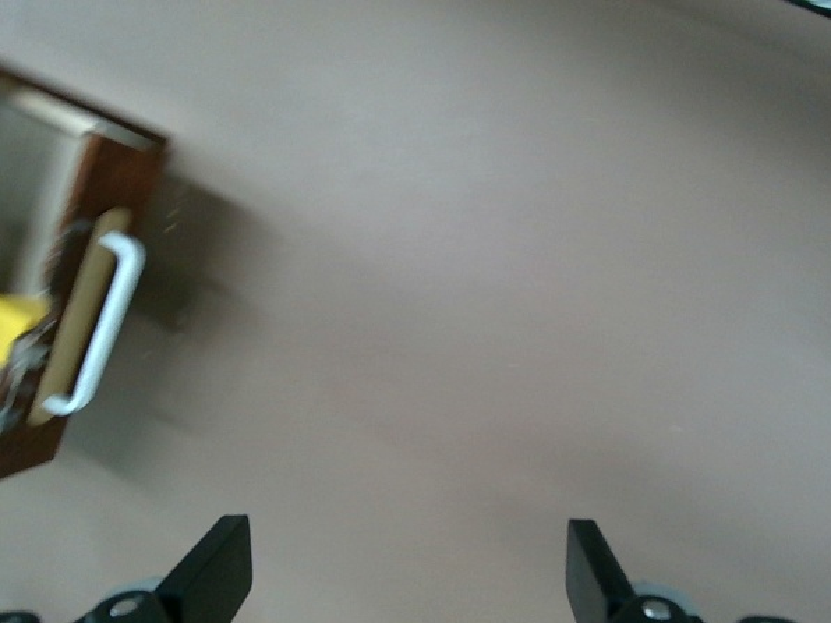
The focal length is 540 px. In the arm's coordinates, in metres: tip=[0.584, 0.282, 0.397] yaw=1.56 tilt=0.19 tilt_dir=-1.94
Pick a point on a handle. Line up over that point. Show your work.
Handle: at (122, 244)
Going straight down, the gripper lands at: (506, 374)
Error right in the image ≈ -0.326 m
Error up in the image ≈ 0.127 m
Image right, in the arm's axes = (cos(yaw), sin(yaw)) = (cos(1.56), sin(1.56)) = (0.011, 1.000)
Image up, in the arm's axes = (-sin(yaw), cos(yaw)) = (-1.000, 0.011)
Move = error right × image right + error up × image up = -0.326 × (0.011, 1.000) + 0.127 × (-1.000, 0.011) = (-0.131, -0.325) m
Goal = tip + move = (0.584, 0.282) + (-0.131, -0.325) = (0.453, -0.043) m
Length of the move = √((-0.131)² + (-0.325)²) = 0.350 m
Lined up before moving (within 0.02 m)? 0.350 ≥ 0.02, so no
